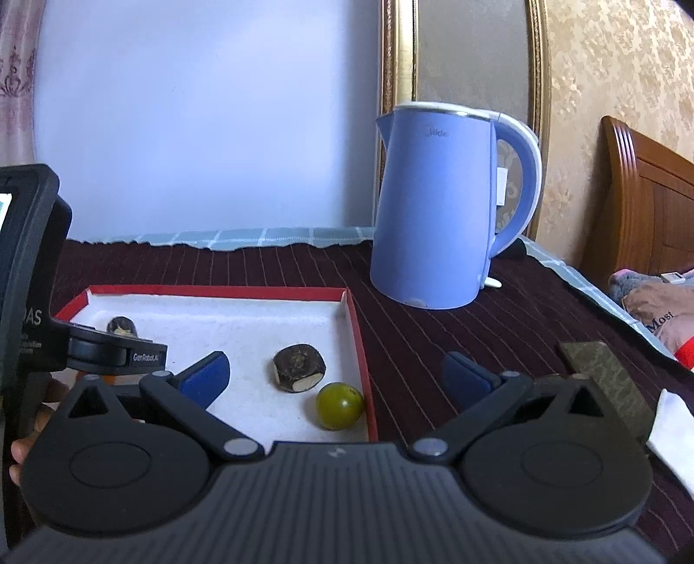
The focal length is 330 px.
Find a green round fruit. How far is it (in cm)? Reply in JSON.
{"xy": [339, 405], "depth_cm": 20.0}
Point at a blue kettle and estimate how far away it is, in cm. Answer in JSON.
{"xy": [433, 208], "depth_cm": 33.3}
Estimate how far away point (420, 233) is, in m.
0.346
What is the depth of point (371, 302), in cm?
37.8
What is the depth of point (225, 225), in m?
0.856
